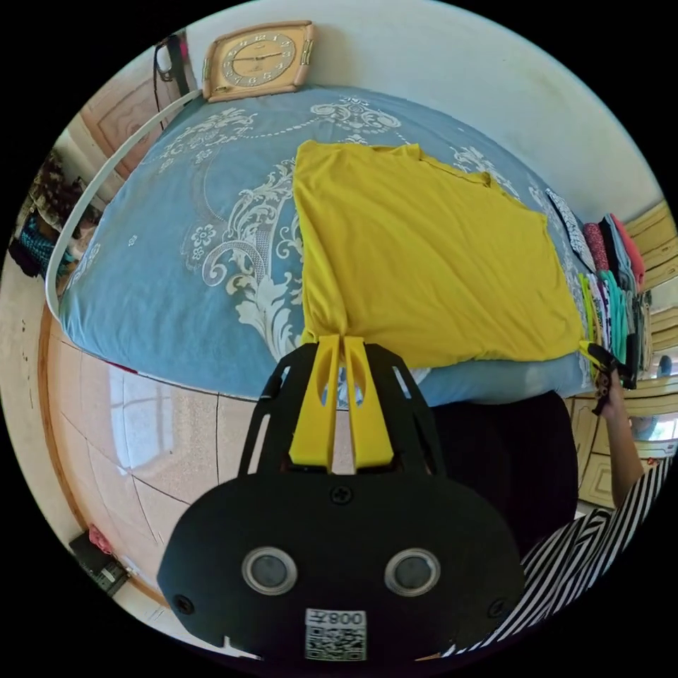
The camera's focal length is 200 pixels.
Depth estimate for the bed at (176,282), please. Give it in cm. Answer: Depth: 19.7 centimeters.
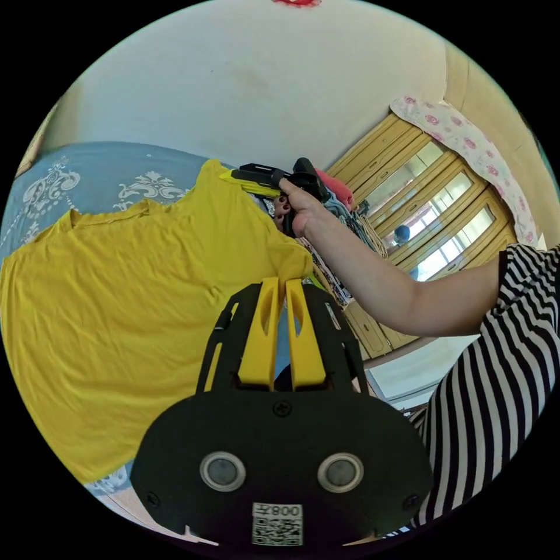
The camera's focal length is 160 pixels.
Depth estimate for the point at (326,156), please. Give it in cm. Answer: Depth: 114.8 centimeters.
